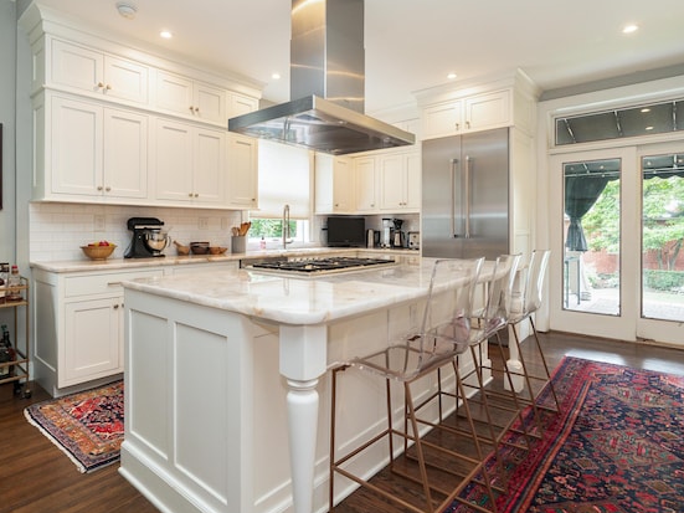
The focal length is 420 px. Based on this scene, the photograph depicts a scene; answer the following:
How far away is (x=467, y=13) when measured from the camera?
3.03 m

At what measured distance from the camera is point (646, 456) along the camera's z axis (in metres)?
2.21

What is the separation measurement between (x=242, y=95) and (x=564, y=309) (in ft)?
13.8

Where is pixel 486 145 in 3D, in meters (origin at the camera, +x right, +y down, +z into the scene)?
(1.46, -1.12, 4.29)

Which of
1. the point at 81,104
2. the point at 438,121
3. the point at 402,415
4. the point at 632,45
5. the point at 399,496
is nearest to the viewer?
the point at 399,496

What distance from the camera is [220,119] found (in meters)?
3.97

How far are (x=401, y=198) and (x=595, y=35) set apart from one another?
2498mm

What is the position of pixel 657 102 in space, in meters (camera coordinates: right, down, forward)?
(3.12, -1.53, 4.25)

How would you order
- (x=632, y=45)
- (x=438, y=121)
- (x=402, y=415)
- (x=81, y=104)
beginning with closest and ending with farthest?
(x=402, y=415) → (x=81, y=104) → (x=632, y=45) → (x=438, y=121)

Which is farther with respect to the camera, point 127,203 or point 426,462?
point 127,203

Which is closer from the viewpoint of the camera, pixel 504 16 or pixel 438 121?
pixel 504 16

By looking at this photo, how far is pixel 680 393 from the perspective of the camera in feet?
10.0

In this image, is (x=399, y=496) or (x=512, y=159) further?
(x=512, y=159)

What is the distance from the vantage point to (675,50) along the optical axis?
12.3 feet

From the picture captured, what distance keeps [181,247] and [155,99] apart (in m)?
1.33

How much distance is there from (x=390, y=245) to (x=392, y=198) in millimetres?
646

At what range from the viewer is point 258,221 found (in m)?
5.02

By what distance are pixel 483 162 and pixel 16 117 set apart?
4070mm

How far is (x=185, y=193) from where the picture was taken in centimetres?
375

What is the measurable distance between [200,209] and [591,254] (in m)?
4.20

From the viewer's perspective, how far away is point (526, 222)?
15.1 ft

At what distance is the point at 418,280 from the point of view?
6.59 ft

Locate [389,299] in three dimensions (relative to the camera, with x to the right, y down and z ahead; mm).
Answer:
(165, 154, 1488)
